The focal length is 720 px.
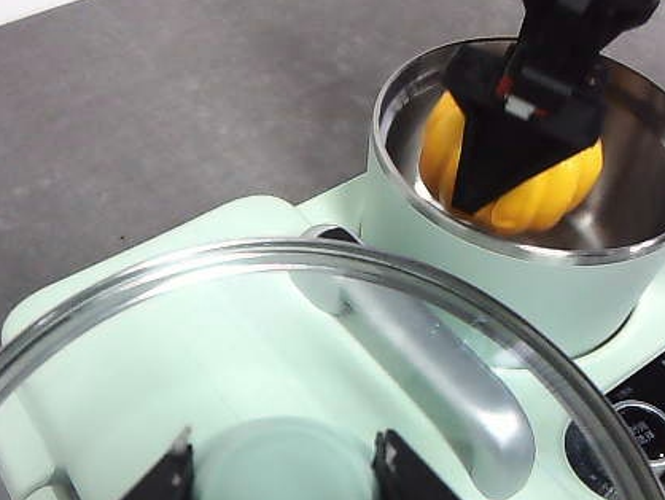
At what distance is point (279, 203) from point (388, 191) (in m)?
0.074

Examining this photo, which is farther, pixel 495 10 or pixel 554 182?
pixel 495 10

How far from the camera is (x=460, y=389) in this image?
0.277m

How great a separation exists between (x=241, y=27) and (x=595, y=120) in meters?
0.415

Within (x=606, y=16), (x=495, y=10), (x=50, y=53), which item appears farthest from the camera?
(x=495, y=10)

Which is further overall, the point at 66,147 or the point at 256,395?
the point at 66,147

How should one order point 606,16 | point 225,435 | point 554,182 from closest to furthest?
point 225,435, point 606,16, point 554,182

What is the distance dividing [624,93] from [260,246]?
0.292 meters

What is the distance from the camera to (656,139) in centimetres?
39.0

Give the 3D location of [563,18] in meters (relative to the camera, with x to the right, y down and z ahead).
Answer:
(0.092, -0.092, 0.301)

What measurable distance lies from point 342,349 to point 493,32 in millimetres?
446

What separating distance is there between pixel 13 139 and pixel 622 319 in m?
0.439

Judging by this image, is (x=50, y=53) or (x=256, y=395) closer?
(x=256, y=395)

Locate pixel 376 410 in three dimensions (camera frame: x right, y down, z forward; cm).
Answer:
(1.9, 6.8, 30.7)

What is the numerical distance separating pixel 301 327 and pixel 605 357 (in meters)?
0.160

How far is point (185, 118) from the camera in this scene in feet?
1.877

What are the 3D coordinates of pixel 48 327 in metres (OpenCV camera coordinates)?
(-0.064, 0.017, 0.158)

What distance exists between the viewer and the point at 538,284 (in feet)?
1.050

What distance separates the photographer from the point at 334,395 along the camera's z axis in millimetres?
311

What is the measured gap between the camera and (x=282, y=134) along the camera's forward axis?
56.6cm

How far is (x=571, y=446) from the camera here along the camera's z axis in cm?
34.1

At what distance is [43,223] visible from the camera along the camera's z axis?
1.601ft

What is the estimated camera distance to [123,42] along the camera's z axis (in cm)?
63.5
